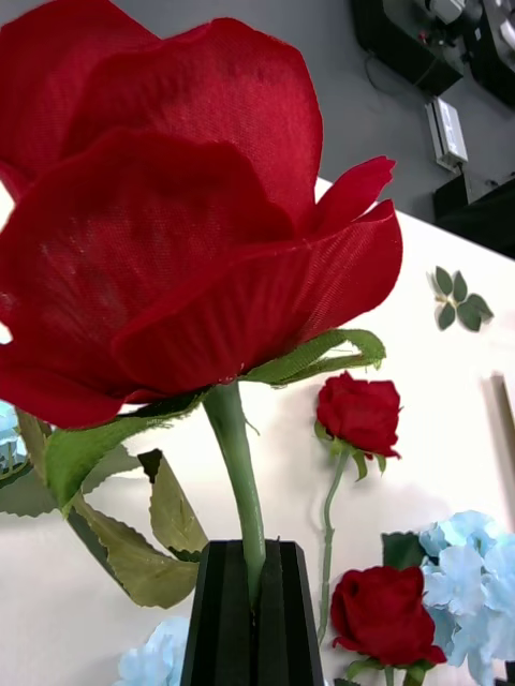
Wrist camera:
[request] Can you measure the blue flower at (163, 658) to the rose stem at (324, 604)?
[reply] Around 14.4 cm.
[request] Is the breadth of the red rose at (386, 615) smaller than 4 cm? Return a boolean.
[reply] false
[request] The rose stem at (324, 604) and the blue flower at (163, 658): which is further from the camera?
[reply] The rose stem, it's more distant.
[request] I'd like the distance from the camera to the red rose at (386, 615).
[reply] Maybe 31.8 cm.
